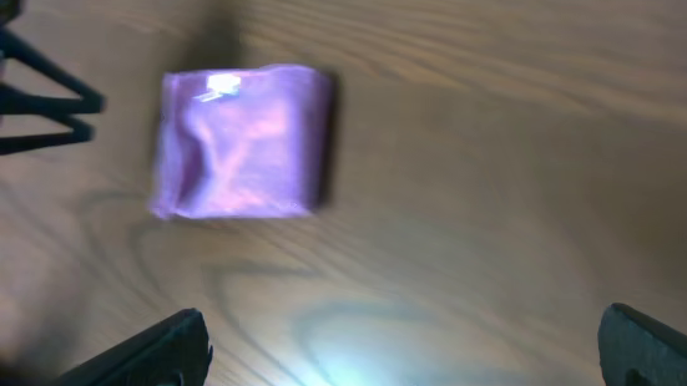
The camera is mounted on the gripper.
- Work out how far the gripper fingertips are from the purple cloth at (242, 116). Report lengths in centimeters. Answer in JSON.
- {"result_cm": 29.3}
